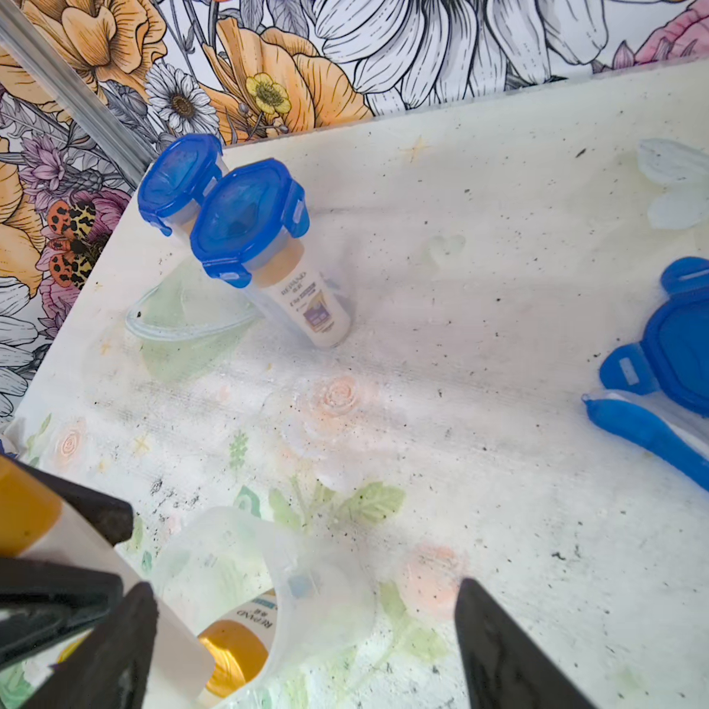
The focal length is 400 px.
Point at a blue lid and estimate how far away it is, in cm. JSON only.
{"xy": [177, 181], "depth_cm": 33.9}
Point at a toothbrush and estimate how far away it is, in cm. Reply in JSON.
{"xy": [622, 417], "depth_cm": 24.3}
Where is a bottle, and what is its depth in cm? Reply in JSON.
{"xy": [251, 247], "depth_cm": 26.3}
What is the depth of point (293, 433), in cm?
36.5
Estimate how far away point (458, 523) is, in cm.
27.4
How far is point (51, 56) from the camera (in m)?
0.638
